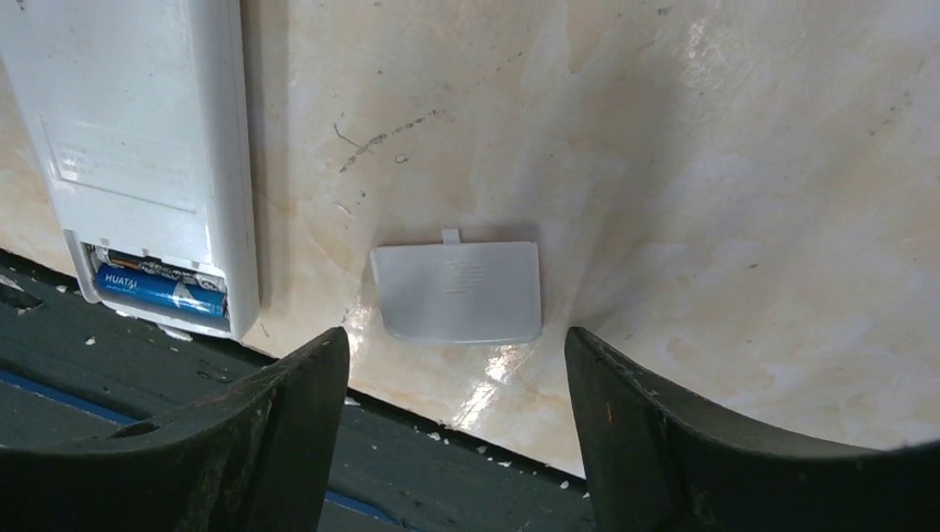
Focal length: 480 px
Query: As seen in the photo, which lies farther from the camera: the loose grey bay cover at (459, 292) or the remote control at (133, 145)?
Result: loose grey bay cover
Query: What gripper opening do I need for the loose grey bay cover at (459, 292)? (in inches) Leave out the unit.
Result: 2.0
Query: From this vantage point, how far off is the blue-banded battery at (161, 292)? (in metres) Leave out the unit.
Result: 0.150
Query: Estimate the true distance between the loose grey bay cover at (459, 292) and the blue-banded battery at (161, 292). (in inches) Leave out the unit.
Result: 3.7
